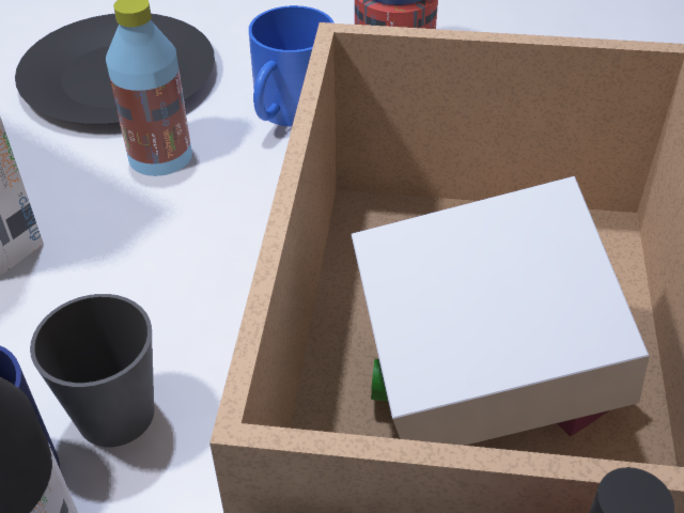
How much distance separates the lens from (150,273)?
2.535 feet

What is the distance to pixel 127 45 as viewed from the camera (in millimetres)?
774

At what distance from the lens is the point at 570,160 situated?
2.575ft

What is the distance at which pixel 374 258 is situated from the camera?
24.04 inches

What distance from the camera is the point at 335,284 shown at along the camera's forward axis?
2.485 feet

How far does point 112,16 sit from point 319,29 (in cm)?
40.3

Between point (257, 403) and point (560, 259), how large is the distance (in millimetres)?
219

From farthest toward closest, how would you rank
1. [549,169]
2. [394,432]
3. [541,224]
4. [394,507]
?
[549,169] → [394,432] → [541,224] → [394,507]

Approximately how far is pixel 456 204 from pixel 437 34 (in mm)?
170

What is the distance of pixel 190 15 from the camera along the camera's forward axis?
1066 mm

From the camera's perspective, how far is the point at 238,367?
0.488 metres

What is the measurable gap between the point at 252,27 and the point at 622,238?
40.5 centimetres

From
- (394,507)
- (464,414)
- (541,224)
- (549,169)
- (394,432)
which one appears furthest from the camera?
(549,169)

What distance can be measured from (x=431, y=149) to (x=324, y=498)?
39.5 centimetres

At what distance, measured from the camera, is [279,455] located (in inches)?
17.92

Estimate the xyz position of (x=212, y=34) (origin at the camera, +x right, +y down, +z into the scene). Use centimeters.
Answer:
(-14.9, -25.4, 103.7)

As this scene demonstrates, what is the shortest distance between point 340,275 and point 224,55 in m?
0.364

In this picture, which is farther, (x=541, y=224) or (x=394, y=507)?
(x=541, y=224)

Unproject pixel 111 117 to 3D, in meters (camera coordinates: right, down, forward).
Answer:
(-0.230, -0.139, 0.904)

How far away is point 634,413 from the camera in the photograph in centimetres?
66.5

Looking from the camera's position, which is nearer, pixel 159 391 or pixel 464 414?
pixel 464 414

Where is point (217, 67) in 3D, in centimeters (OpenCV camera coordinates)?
(-13.6, -20.6, 98.9)

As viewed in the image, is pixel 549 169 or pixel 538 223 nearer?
pixel 538 223
